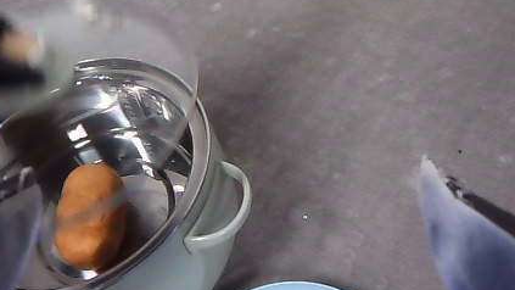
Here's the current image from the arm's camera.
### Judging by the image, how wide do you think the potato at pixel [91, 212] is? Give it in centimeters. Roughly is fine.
Approximately 6 centimeters.

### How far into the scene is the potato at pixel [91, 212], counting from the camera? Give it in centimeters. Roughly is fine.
It's about 45 centimeters away.

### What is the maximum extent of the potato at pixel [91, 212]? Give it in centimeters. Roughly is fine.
Around 9 centimeters, longest side.

